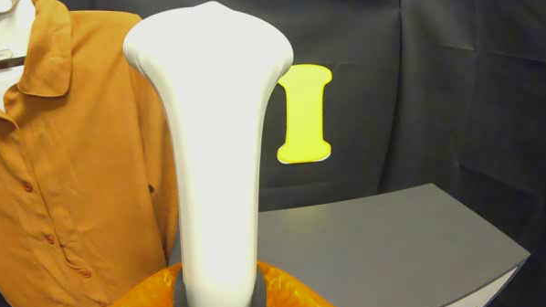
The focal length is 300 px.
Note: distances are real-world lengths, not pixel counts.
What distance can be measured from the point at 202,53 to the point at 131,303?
123mm

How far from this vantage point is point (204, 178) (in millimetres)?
117

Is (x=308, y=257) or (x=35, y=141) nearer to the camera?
(x=35, y=141)

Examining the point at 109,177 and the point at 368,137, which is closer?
the point at 109,177

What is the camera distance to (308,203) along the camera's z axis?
3.075ft

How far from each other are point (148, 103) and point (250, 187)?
25.4 centimetres

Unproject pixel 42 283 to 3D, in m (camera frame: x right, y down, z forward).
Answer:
(-0.354, 0.254, 0.330)

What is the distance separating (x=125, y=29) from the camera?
29.6cm

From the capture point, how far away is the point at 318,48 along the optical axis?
0.77 m

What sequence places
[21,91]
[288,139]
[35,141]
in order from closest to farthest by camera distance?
[21,91] < [35,141] < [288,139]

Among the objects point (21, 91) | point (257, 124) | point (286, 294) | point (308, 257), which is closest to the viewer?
point (286, 294)

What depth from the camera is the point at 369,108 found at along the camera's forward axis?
885 millimetres

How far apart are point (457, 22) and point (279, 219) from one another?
79.7cm

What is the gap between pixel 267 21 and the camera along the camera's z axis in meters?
0.71

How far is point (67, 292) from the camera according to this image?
0.34m

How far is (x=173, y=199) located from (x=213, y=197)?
0.29 meters

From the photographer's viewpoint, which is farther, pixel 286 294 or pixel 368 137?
pixel 368 137

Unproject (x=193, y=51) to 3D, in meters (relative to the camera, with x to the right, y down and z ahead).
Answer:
(-0.034, -0.052, 0.122)

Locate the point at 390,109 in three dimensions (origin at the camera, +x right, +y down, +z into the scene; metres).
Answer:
(0.385, -0.157, 0.911)

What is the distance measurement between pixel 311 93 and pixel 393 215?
1.525 ft

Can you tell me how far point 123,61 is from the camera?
0.30m

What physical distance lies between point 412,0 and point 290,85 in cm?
53.2

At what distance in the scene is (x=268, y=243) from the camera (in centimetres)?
42.8
